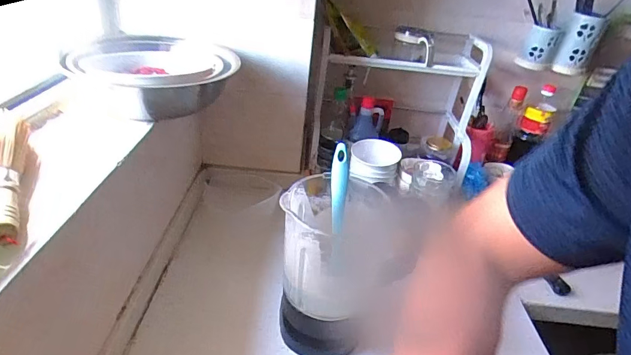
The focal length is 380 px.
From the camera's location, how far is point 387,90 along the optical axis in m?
1.080

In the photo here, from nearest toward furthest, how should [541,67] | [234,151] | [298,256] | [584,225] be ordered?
[584,225], [298,256], [234,151], [541,67]

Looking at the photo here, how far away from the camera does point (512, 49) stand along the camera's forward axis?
3.508ft

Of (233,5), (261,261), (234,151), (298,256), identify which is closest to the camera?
(298,256)

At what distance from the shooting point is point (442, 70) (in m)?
0.975

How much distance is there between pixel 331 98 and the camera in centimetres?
105.0

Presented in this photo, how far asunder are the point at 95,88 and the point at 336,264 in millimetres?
452

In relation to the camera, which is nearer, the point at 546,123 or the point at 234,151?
the point at 234,151

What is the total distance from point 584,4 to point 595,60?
0.618 feet

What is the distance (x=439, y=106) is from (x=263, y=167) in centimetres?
61.2

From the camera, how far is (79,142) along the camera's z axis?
0.649 metres

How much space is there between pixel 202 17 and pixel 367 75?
426mm

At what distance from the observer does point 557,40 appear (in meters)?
0.983

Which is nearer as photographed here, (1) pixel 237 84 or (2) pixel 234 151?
(1) pixel 237 84

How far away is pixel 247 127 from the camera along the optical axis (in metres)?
0.891

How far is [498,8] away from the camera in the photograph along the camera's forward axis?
100.4 cm

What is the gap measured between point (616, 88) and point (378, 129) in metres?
0.789

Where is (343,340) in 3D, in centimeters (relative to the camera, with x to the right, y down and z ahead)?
(4.3, 25.5, 60.9)

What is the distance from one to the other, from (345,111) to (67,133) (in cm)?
62.5

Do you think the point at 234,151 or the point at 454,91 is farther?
the point at 454,91

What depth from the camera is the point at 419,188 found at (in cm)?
80.3

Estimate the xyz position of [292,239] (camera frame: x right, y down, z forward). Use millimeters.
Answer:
(-32, 84, 527)

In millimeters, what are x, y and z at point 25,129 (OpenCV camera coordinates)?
(-383, -64, 492)
